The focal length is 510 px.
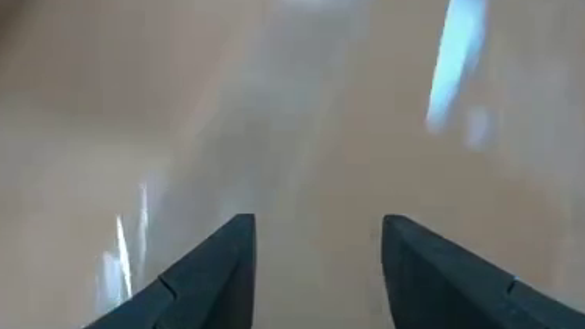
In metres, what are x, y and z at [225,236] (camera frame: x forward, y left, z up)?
(0.092, 0.012, -0.013)

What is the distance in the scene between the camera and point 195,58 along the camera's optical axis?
18.03 inches

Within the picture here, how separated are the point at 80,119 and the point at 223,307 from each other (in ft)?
1.291

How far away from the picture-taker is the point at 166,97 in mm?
435

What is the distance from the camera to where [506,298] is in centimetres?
6.9

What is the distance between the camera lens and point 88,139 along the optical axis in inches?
16.01

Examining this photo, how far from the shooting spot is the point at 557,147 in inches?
16.11

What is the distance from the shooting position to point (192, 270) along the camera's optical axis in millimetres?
76

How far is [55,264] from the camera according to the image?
0.334 m

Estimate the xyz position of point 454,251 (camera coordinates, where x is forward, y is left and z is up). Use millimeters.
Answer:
(86, -27, -14)

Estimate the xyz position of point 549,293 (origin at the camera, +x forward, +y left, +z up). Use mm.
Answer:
(334, -166, -84)

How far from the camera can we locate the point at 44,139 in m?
0.403

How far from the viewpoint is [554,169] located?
39.6 cm
